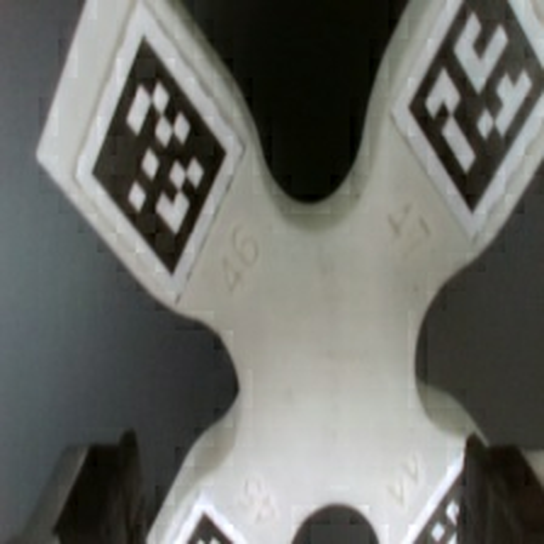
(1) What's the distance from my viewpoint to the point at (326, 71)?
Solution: Approximately 0.115 metres.
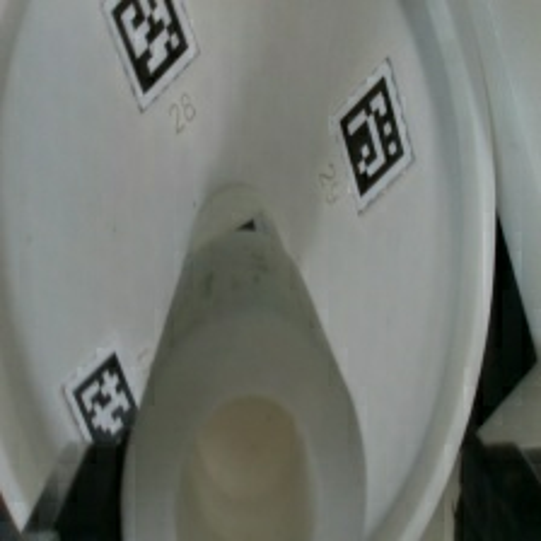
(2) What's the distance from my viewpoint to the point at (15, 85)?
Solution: Approximately 0.137 metres.
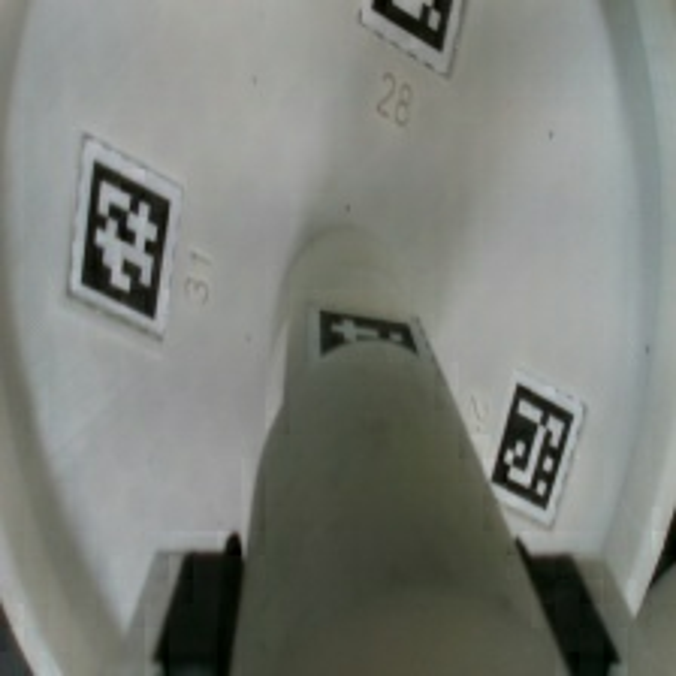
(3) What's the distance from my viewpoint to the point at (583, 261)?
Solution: Approximately 0.153 metres.
